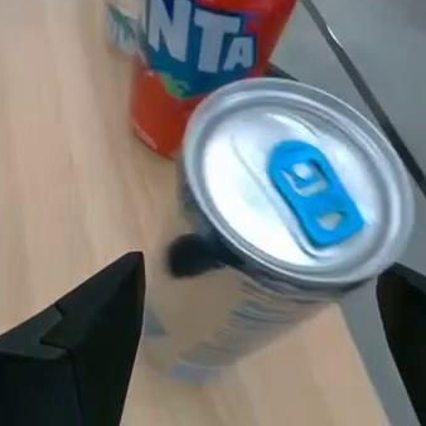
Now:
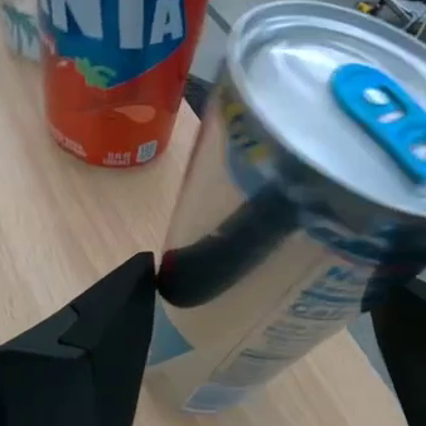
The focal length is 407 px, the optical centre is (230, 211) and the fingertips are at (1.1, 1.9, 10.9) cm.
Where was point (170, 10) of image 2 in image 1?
[244, 46]
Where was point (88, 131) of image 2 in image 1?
[161, 129]
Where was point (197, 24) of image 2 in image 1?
[266, 54]
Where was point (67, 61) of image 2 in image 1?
[154, 72]
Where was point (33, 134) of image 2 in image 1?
[114, 120]
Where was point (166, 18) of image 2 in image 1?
[240, 51]
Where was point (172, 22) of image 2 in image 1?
[244, 54]
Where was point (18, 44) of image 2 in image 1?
[115, 38]
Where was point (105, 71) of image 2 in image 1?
[182, 85]
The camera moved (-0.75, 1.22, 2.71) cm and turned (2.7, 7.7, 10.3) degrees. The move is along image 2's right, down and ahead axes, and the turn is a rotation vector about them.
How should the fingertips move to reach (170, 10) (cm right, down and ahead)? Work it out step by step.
Match in image 1: (244, 46)
Lens distortion: small
With the camera's turn undone = (244, 46) rotated by (-2.7, -7.7, -10.3) degrees = (162, 72)
Disparity in y = 72 − 10 = 62 px
Pixels from centre = 72 − 211 = -139 px
Depth = (focal length × move down − pixels from centre × move ahead) / disparity = (407 × 1.22 − (-139) × 2.71) / 62 = (496.54 − (-376.69)) / 62 = 873.23 / 62 = 14.1 cm
Right of the camera = (x − centre x) × depth / focal length = (170 − 230) × 14.1 / 407 = -2.1 cm
Down from the camera = (y − centre y) × depth / focal length = (10 − 211) × 14.1 / 407 = -7.0 cm
From the fingertips = (right, down, depth) − fingertips = (-2.1, -7.0, 14.1) − (1.1, 1.9, 10.9) = (-3.2, -8.9, 3.2) cm
Between the fingers? no
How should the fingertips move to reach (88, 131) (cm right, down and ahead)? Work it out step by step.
Match in image 1: (161, 129)
Lens distortion: small
With the camera's turn undone = (161, 129) rotated by (-2.7, -7.7, -10.3) degrees = (92, 165)
Disparity in y = 165 − 131 = 34 px
Pixels from centre = 165 − 211 = -46 px
Depth = (focal length × move down − pixels from centre × move ahead) / disparity = (407 × 1.22 − (-46) × 2.71) / 34 = (496.54 − (-124.66)) / 34 = 621.2 / 34 = 18.3 cm
Right of the camera = (x − centre x) × depth / focal length = (88 − 230) × 18.3 / 407 = -6.4 cm
Down from the camera = (y − centre y) × depth / focal length = (131 − 211) × 18.3 / 407 = -3.6 cm
From the fingertips = (right, down, depth) − fingertips = (-6.4, -3.6, 18.3) − (1.1, 1.9, 10.9) = (-7.5, -5.5, 7.4) cm
Between the fingers? no
